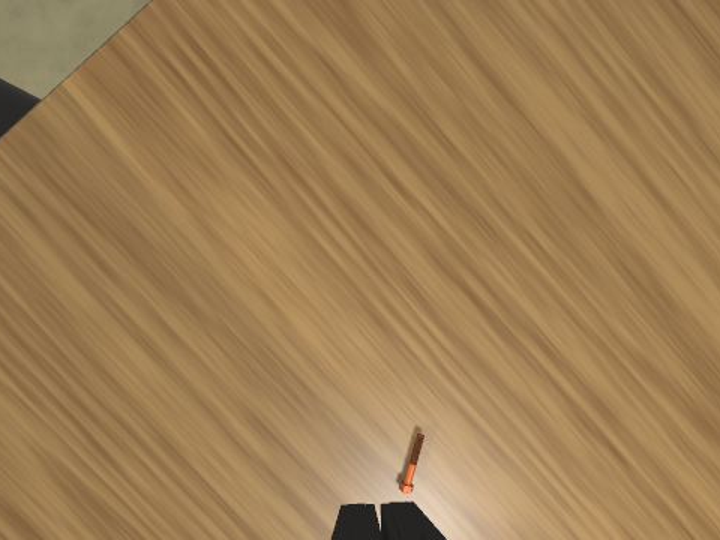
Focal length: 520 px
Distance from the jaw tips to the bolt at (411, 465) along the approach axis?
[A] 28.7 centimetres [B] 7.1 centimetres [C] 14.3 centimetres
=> [A]
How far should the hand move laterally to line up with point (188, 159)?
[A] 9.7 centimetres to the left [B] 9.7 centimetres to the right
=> [A]
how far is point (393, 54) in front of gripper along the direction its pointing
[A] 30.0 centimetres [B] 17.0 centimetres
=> [A]
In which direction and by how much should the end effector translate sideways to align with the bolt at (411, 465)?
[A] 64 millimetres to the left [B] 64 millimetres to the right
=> [B]
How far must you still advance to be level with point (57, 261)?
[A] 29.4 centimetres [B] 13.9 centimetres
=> [A]
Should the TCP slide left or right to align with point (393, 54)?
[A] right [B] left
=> [A]
